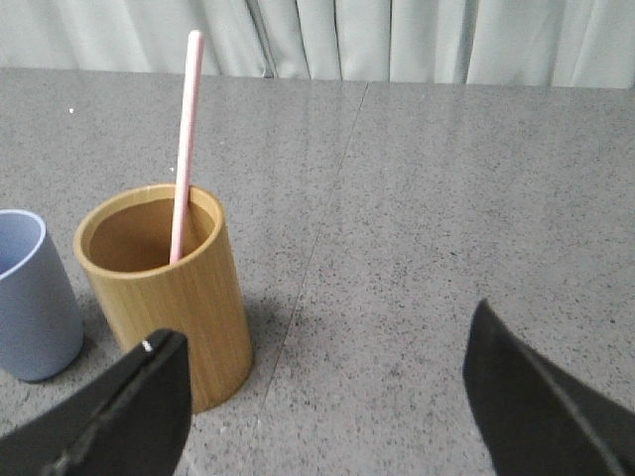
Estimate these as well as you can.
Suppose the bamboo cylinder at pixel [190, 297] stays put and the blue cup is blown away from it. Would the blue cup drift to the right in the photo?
no
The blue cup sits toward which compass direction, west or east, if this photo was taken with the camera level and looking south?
east
